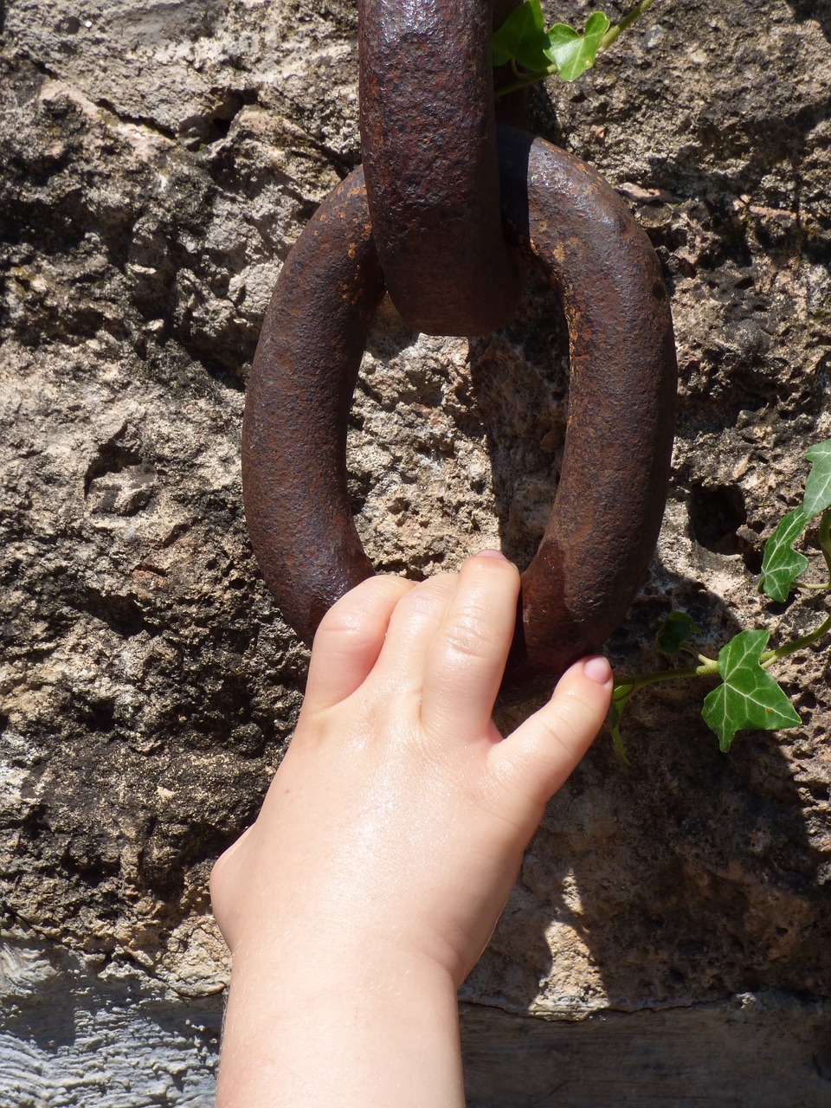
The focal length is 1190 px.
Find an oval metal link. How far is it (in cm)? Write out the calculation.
Location: (597, 407)
Opposite edges: (248, 486), (668, 336)
Span in the image = √((668 − 248)² + (486 − 336)²) = 446 px
True span ≈ 8.5 cm
Distance = focal length × true span ÷ span in the image = 1190 × 8.5 ÷ 446 = 22.7 cm
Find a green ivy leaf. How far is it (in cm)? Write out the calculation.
Location: (746, 692)
Opposite edges: (726, 752), (747, 630)
Span in the image = √((747 − 726)² + (752 − 630)²) = 124 px
True span ≈ 2.6 cm
Distance = focal length × true span ÷ span in the image = 1190 × 2.6 ÷ 124 = 25.0 cm
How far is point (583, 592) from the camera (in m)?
0.22
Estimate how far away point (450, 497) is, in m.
0.30
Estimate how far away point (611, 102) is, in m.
0.27
